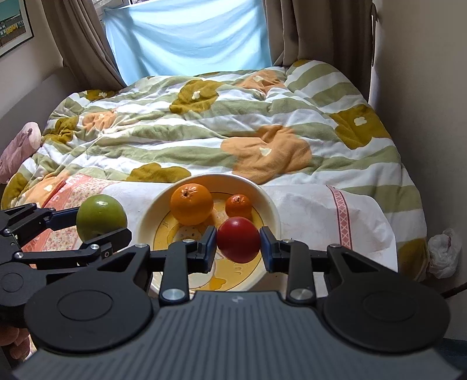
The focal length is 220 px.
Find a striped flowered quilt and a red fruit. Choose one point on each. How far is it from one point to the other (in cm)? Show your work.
Striped flowered quilt: pixel (299, 124), depth ~ 68.3 cm
Red fruit: pixel (239, 242), depth ~ 12.8 cm
Offset across the image ~ 30.1 cm
Depth offset = 68.3 - 12.8 = 55.5 cm
Straight-line distance = sqrt(offset across the image**2 + depth offset**2) = sqrt(30.1**2 + 55.5**2) = 63.1 cm
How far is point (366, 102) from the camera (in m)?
0.73
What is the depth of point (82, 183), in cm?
43.8
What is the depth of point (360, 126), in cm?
64.3
